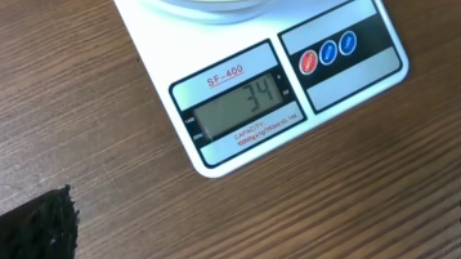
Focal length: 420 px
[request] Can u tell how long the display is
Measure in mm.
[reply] 50
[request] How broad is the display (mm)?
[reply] 20
